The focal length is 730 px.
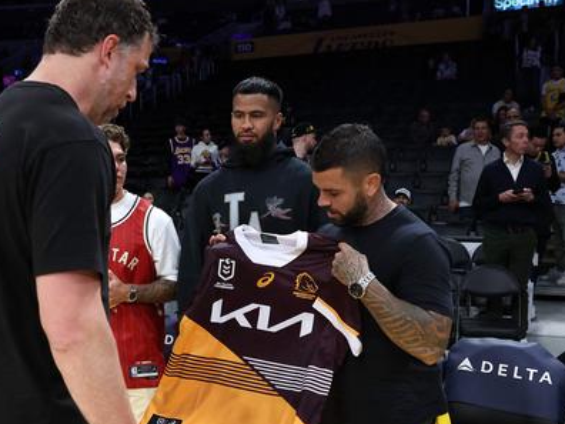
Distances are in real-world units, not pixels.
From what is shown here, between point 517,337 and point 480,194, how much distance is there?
1324 millimetres

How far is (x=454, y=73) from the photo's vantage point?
17.9 meters

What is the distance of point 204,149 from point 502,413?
27.6 feet

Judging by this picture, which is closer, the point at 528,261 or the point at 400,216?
the point at 400,216

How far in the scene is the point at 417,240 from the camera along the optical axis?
2.48m

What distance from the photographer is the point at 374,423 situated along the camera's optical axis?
248 centimetres

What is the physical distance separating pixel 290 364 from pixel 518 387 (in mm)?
1316

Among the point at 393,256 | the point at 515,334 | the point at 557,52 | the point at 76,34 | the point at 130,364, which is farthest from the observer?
the point at 557,52

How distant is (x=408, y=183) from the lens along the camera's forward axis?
10.2m

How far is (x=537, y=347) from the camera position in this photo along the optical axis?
359cm

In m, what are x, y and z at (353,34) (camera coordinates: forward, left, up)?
(21.27, -2.00, 5.06)

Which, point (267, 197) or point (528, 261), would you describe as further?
point (528, 261)

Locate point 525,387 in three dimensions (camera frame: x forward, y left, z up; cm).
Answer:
(343, -110, -80)

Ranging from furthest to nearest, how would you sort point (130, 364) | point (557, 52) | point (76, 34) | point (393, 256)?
point (557, 52) > point (130, 364) > point (393, 256) > point (76, 34)

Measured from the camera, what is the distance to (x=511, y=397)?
343 cm

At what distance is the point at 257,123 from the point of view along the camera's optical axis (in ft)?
10.5

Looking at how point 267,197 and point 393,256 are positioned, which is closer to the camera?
point 393,256

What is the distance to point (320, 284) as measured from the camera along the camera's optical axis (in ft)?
8.69

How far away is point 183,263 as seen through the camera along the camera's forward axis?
320cm

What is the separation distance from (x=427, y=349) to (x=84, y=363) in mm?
1356

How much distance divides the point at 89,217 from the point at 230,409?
1563mm

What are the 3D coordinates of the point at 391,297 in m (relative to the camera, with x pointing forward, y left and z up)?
(2.38, -0.35, -0.27)

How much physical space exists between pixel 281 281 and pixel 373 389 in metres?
0.52
